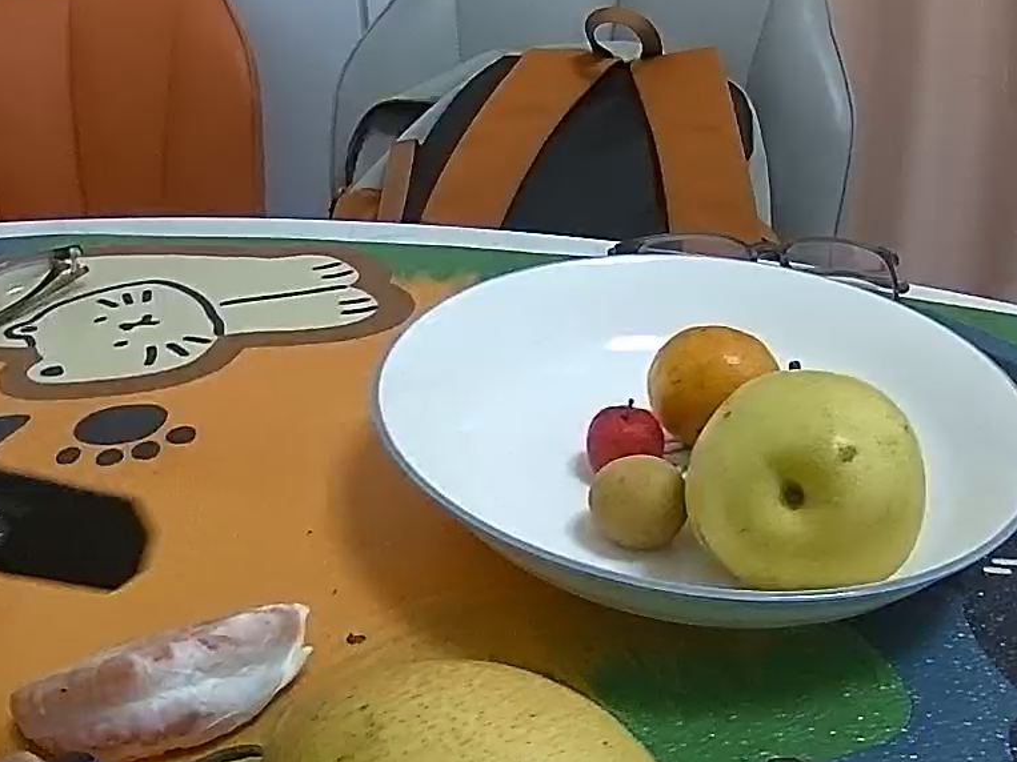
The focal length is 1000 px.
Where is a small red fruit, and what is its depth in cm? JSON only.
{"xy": [623, 436], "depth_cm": 29.0}
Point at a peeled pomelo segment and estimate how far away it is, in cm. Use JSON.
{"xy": [163, 681], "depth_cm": 22.0}
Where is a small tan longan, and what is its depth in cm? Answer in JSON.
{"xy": [640, 502], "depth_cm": 26.2}
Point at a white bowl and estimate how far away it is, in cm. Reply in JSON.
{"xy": [511, 410], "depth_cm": 32.5}
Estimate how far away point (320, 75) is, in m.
1.063
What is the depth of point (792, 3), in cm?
69.6
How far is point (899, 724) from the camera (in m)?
0.221
